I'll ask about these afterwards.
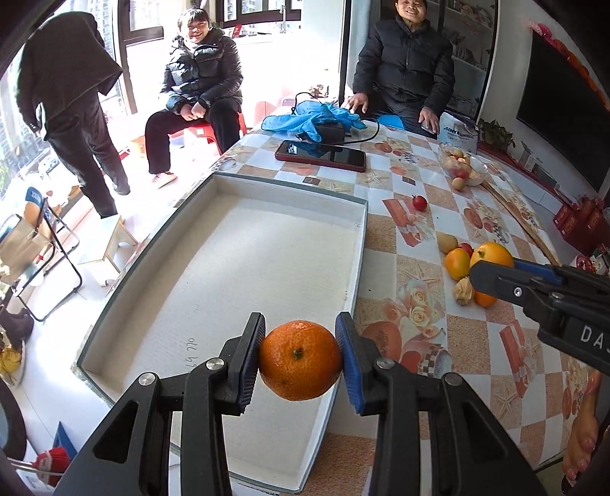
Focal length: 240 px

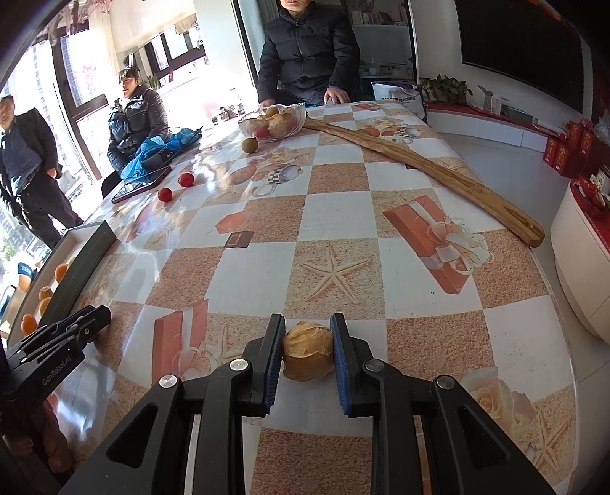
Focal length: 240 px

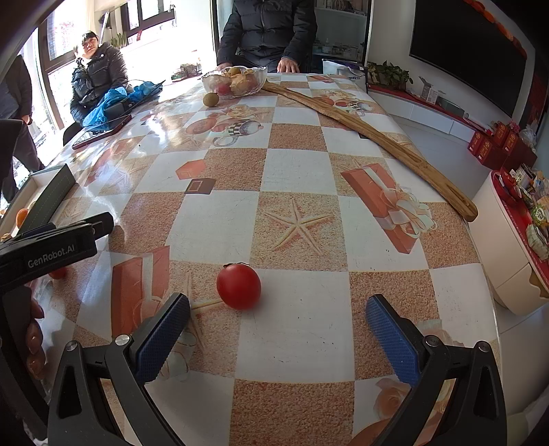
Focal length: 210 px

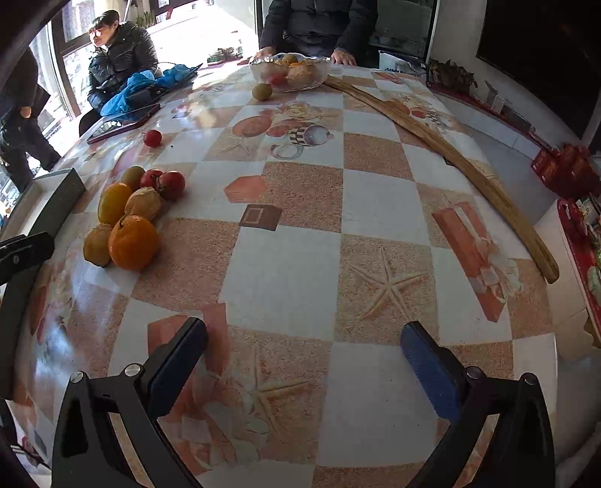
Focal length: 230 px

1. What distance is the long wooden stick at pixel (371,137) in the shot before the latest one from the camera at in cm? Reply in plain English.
Somewhere near 21.2 cm.
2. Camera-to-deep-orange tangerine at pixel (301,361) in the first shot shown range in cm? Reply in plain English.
Its depth is about 8.7 cm.
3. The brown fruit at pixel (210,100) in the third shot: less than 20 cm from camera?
No.
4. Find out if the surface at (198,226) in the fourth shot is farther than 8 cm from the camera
Yes.
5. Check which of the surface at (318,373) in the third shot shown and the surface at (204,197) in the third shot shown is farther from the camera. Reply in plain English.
It's the surface at (204,197) in the third shot shown.
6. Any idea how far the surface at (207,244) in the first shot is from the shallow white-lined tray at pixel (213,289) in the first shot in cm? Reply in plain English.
roughly 6.3 cm
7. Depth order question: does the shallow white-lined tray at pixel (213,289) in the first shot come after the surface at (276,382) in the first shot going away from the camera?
Yes.
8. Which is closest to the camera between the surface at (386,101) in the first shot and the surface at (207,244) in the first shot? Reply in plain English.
Looks like the surface at (207,244) in the first shot.
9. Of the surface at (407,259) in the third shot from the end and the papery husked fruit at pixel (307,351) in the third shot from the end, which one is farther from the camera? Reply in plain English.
The surface at (407,259) in the third shot from the end, by depth.
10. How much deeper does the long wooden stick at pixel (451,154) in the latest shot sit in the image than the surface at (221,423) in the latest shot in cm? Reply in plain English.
My estimate is 9.8 cm.
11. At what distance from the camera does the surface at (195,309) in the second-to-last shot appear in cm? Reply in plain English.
It's roughly 10.9 cm from the lens.
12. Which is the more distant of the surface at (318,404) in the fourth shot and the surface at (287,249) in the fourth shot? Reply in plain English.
The surface at (287,249) in the fourth shot is more distant.
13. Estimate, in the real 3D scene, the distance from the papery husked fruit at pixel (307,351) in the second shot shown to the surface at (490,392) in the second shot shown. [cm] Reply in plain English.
10.0 cm
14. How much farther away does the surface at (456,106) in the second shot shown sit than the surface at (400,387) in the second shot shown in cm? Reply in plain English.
Close to 126.2 cm.
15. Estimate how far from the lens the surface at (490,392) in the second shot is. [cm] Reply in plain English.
That's 7.9 cm.
